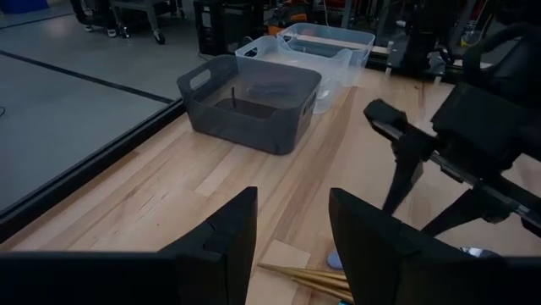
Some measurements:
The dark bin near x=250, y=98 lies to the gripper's left.
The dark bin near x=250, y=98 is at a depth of 51.8 cm.
